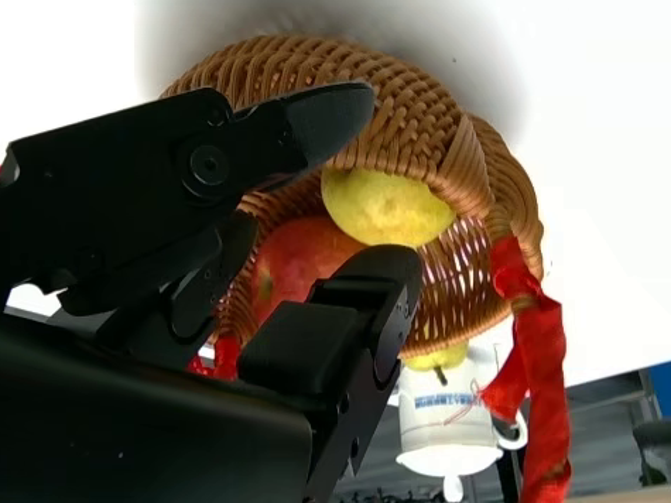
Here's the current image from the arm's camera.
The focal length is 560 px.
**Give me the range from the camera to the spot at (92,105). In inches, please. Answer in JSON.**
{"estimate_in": 10.2}

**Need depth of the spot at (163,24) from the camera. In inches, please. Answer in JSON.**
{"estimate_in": 8.8}

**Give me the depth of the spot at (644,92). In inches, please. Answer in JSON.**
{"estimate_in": 11.1}

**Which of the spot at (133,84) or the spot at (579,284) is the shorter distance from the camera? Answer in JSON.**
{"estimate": "spot at (133,84)"}

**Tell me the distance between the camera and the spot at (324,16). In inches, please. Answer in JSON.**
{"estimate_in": 8.9}

